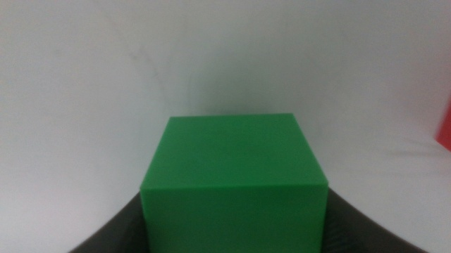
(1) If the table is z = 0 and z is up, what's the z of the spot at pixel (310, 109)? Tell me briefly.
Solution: Its height is 0.0 centimetres.
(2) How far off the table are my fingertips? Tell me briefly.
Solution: The tips are 3.8 centimetres up.
